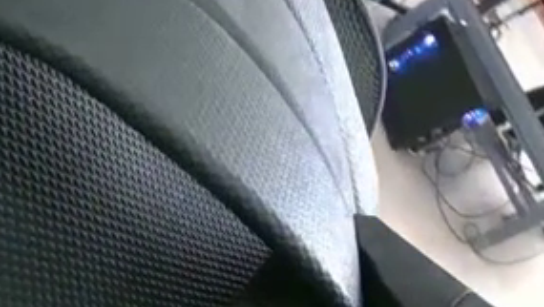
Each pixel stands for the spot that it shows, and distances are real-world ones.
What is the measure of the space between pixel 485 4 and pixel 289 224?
3.297m

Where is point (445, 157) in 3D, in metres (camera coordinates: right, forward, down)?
(0.930, 3.290, 0.018)

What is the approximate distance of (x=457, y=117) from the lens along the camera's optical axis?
2.842 metres

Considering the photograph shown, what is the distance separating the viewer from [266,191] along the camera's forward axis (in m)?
0.073

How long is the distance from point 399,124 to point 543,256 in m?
1.398

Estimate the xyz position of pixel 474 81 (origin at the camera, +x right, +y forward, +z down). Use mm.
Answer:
(925, 2795, -333)

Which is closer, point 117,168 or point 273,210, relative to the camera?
point 273,210

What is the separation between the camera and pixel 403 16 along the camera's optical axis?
3.201 meters

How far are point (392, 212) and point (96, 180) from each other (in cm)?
260.8

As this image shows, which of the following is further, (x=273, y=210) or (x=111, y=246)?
(x=111, y=246)

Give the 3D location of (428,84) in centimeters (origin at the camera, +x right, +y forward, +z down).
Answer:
(74.2, 290.5, -32.7)

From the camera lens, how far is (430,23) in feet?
9.541

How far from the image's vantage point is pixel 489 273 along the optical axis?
119.54 inches

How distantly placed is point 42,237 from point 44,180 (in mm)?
11

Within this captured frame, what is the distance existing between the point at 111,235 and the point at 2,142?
26 millimetres

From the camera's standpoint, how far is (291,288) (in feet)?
0.253

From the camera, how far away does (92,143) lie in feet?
0.374

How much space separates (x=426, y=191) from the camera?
9.778 ft

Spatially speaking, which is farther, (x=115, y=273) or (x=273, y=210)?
(x=115, y=273)

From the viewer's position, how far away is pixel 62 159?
0.113 metres

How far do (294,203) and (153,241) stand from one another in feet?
0.174
